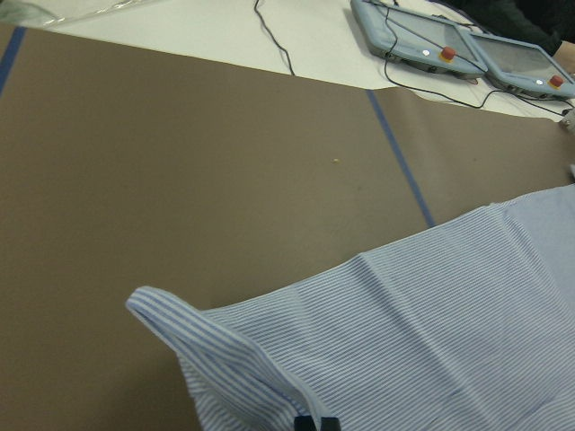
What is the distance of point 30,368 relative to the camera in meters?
0.233

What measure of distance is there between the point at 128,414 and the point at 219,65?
37.8 centimetres

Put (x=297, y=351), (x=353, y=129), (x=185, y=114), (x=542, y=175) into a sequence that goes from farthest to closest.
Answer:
(x=542, y=175)
(x=353, y=129)
(x=185, y=114)
(x=297, y=351)

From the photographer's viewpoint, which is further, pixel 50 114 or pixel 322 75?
pixel 322 75

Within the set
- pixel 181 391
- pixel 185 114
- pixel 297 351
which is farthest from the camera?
pixel 185 114

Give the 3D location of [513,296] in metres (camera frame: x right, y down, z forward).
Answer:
(0.213, 0.075, 0.394)

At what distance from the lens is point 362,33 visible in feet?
3.010

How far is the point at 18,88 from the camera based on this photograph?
0.361 metres

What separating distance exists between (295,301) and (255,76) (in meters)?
0.292

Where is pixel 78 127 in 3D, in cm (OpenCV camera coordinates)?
(-17.8, -7.8, 35.5)

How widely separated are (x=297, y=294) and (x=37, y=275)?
17.7 centimetres

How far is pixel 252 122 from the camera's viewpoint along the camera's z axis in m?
0.435

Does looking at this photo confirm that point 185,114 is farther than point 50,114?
Yes

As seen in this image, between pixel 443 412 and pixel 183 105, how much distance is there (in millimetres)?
351

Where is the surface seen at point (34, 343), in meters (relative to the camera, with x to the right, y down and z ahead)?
(-0.147, 0.073, 0.242)

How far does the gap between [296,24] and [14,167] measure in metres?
0.678

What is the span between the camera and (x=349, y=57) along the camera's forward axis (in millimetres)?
834

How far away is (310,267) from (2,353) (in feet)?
0.695

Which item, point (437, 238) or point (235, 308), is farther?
point (437, 238)

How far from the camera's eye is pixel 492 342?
1.150 feet

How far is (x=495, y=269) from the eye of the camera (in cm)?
40.9

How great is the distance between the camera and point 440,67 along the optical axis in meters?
0.895

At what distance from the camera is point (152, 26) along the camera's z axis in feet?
2.224
